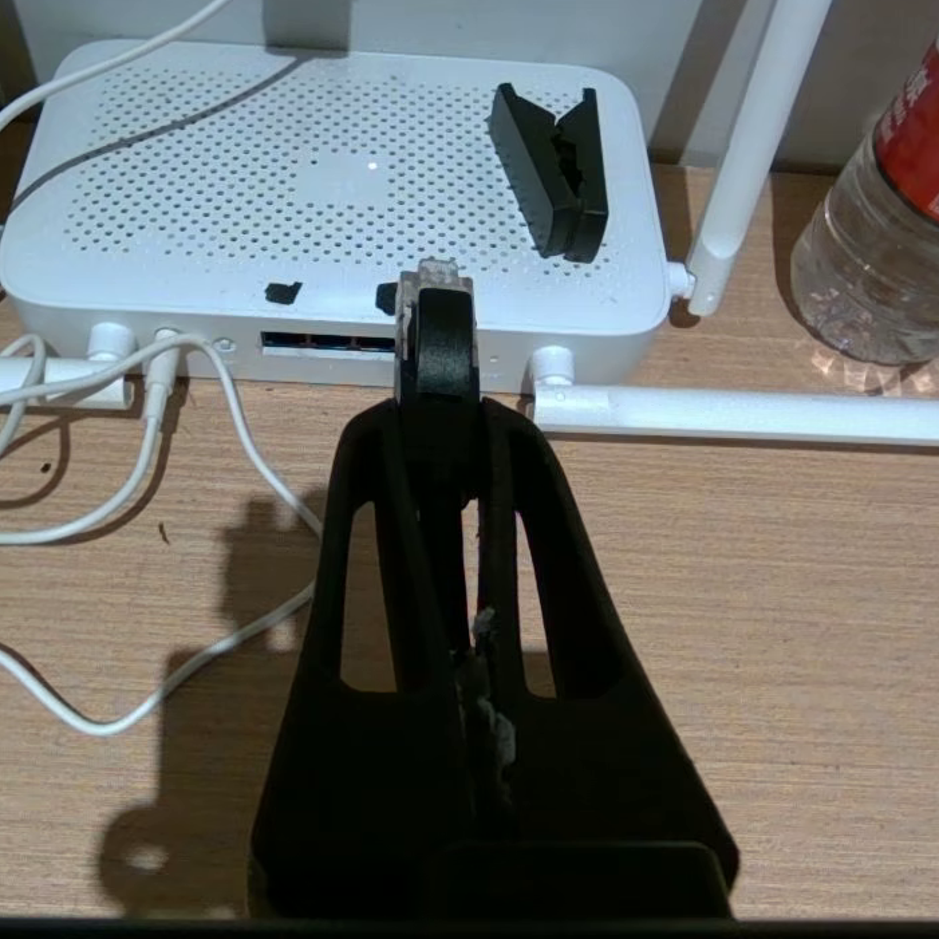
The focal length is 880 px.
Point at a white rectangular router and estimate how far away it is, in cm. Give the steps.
Pixel: (245, 166)
Opposite edges: (16, 198), (661, 237)
Span in the image = √((661 − 16)² + (237 − 198)²) = 646 px
Actual span ≈ 19.7 cm
Distance from the camera = focal length × actual span ÷ span in the image = 880 × 19.7 ÷ 646 = 26.8 cm
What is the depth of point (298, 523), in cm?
25.2
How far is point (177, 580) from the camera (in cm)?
24.2
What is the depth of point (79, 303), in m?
0.248
